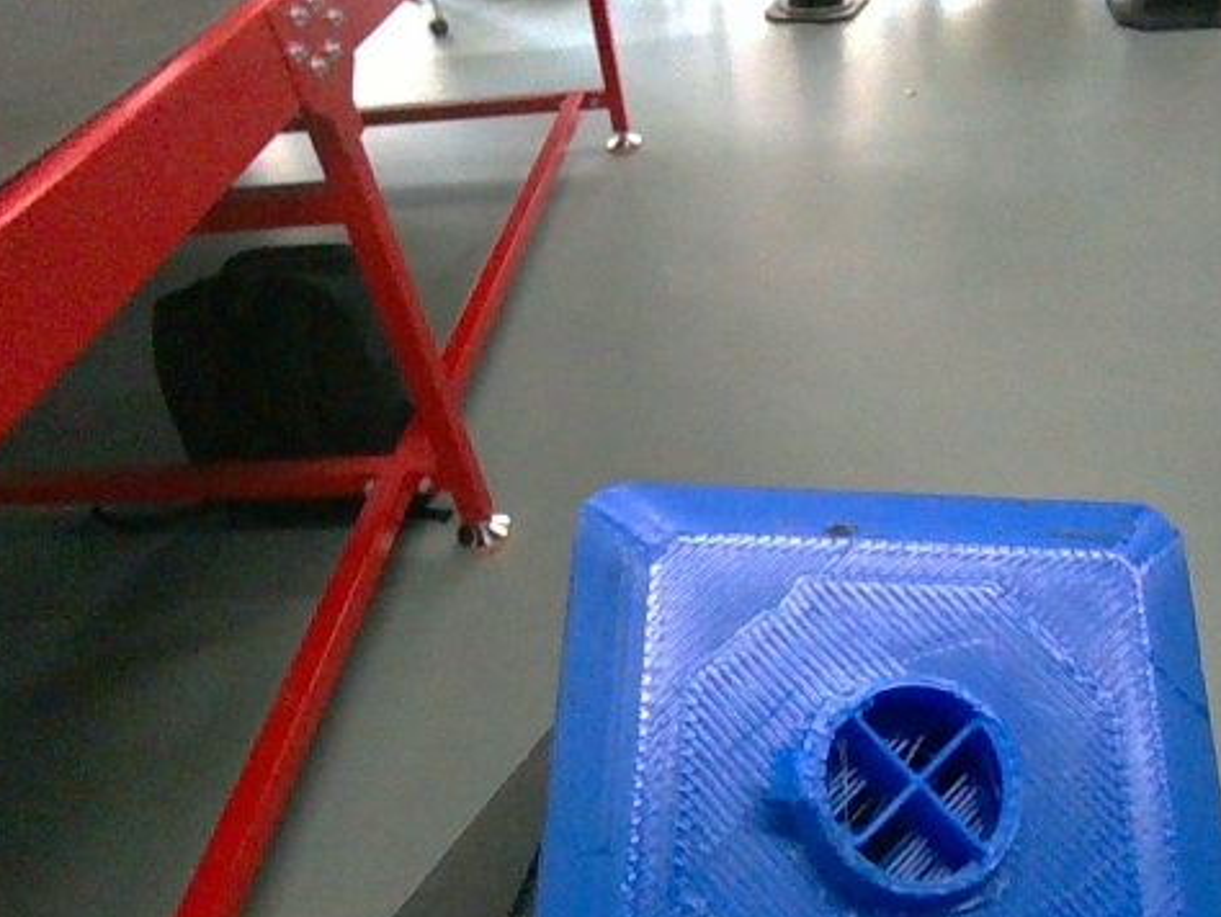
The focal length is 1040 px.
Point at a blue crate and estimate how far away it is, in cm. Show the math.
Pixel: (884, 830)
Edge pixels: (552, 788), (1217, 788)
Apparent span = 1217 − 552 = 665 px
Actual span ≈ 4.2 cm
Distance = focal length × actual span / apparent span = 1040 × 4.2 / 665 = 6.6 cm
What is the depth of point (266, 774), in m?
1.12
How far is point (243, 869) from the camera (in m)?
1.05
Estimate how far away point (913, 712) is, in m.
0.06
